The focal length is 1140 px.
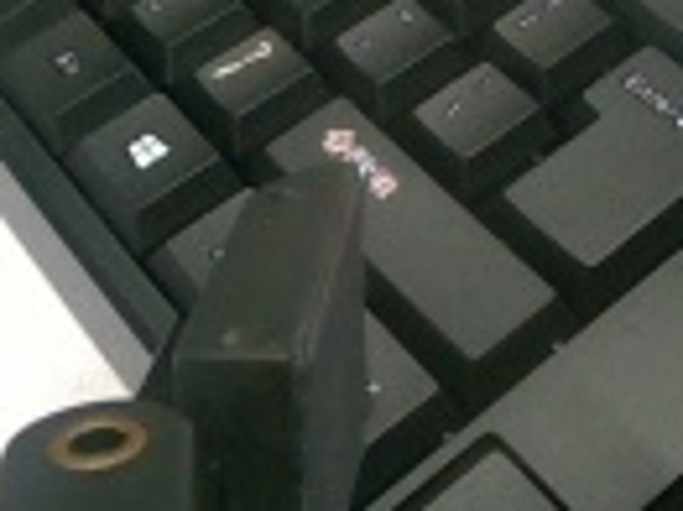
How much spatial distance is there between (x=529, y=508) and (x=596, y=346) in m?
0.023

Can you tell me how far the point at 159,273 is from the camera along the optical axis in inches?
5.99

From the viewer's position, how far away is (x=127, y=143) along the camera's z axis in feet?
0.537

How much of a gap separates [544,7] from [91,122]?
69 mm

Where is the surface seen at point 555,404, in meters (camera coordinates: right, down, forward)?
(0.026, 0.018, 0.134)

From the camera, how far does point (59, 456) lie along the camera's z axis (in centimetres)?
7.0

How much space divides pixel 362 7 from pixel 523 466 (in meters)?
0.079

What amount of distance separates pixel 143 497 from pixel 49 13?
0.434 feet

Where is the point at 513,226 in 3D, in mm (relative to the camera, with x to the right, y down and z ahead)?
(23, -4, 147)

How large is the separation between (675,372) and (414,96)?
56 mm

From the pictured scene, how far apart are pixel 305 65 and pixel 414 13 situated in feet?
0.061

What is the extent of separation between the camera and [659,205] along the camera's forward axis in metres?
0.143

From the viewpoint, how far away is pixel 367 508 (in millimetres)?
132

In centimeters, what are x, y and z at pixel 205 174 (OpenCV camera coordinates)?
(-1.8, -1.1, 15.9)

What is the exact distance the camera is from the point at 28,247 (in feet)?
0.591

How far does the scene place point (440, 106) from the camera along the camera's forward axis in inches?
6.19

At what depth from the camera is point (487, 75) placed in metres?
0.159

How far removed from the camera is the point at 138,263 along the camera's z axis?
0.515 ft
